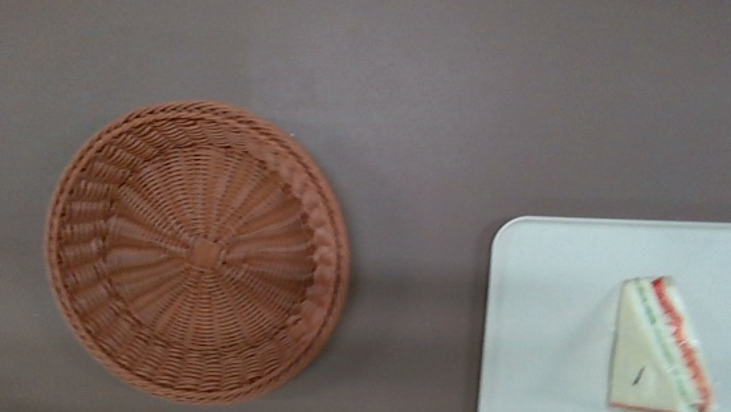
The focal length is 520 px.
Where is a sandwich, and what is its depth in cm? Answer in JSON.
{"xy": [658, 367], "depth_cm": 55.6}
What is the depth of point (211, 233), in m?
0.525
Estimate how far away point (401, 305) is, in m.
0.549
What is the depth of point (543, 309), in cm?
54.6
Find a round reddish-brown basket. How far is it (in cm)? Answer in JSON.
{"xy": [196, 252], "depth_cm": 52.9}
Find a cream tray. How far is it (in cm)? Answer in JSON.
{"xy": [546, 347], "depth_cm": 55.3}
